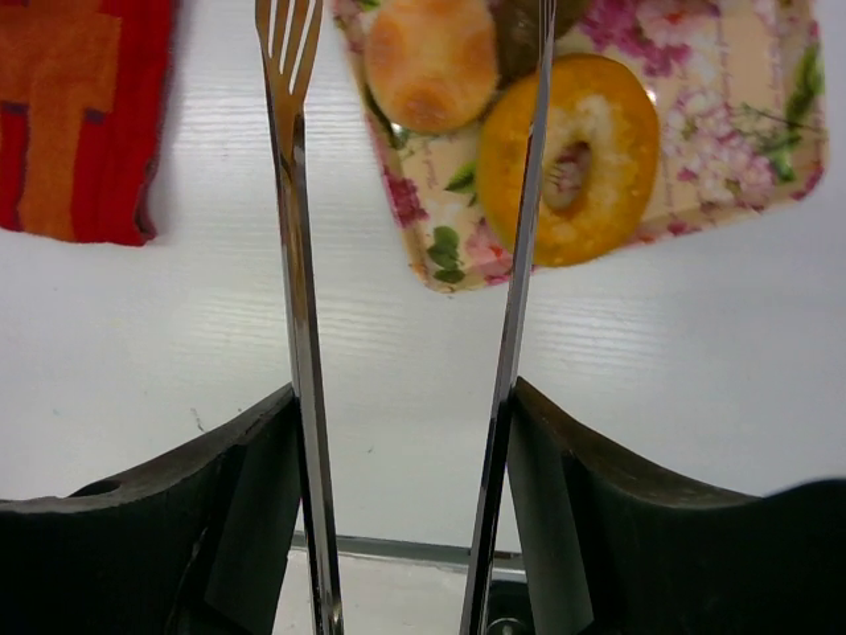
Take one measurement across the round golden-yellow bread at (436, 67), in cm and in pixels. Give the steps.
Actual size ≈ 6.2 cm
Edge pixels: (364, 67), (496, 67)
Size in the image = 496 − 364 = 132 px
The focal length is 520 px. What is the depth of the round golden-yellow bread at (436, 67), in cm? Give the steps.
Depth = focal length × actual size ÷ size in the image = 520 × 6.2 ÷ 132 = 24.4 cm
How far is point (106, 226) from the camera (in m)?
0.293
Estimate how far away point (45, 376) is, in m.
0.343
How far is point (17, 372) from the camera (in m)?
0.344
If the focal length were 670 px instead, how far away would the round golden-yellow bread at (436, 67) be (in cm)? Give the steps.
Depth = focal length × actual size ÷ size in the image = 670 × 6.2 ÷ 132 = 31.5 cm
